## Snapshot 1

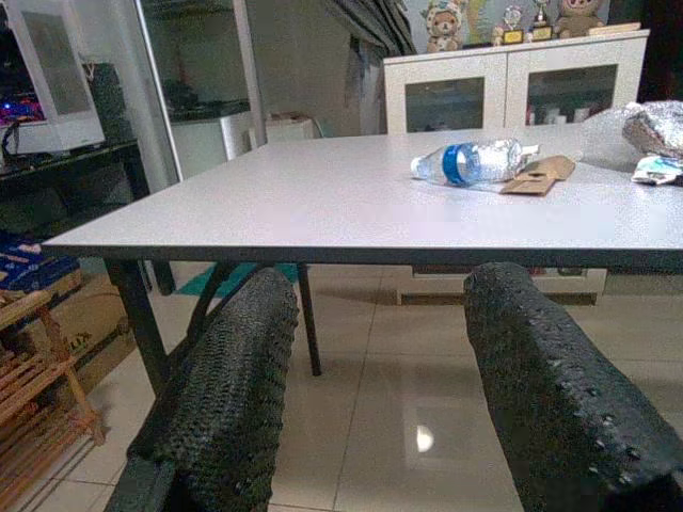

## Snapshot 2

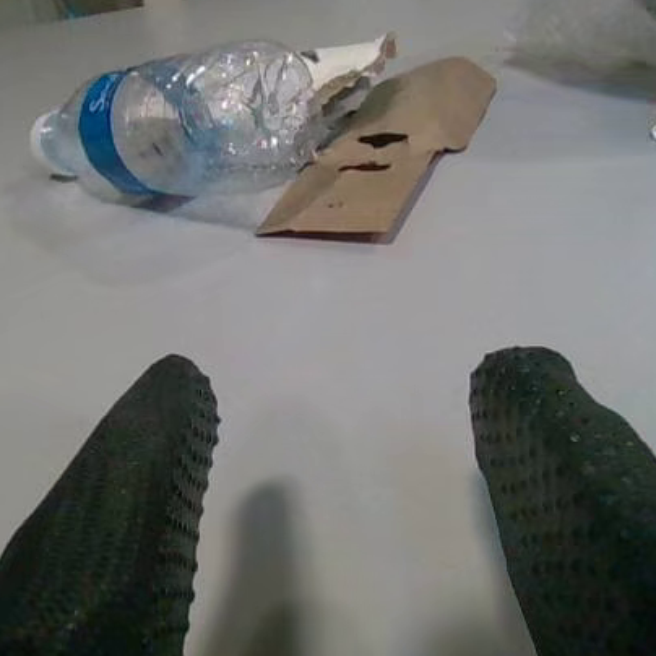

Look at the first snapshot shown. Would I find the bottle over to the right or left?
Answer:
right
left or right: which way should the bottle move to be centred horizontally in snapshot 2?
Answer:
right
